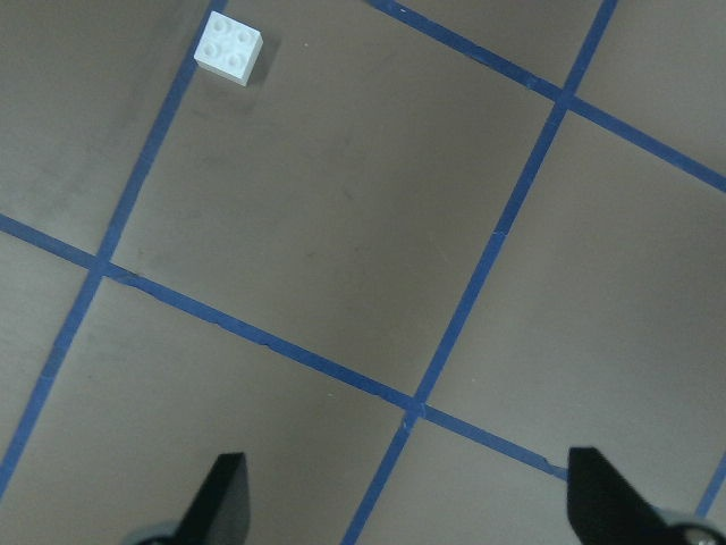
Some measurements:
Would the block make it through a 2 centimetres-wide passage?
nope
Checking: how far is the block from my camera right now?
33 centimetres
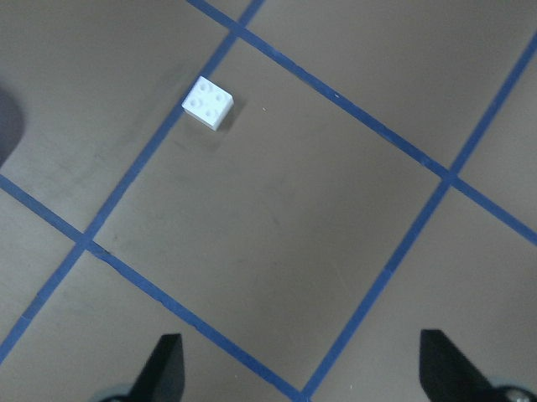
Checking: how far is the block from my camera right now?
34 centimetres
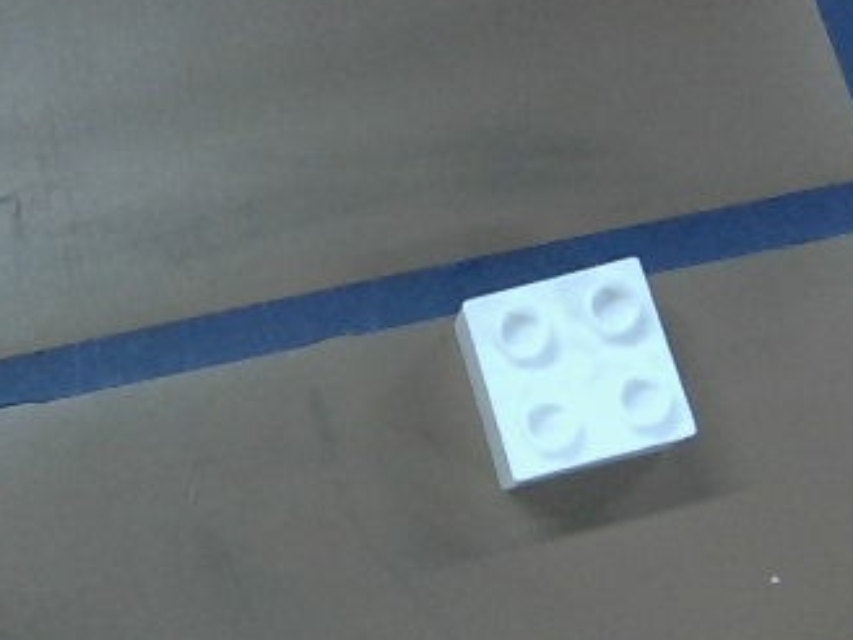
Checking: how far is the block from my camera right now?
20 centimetres
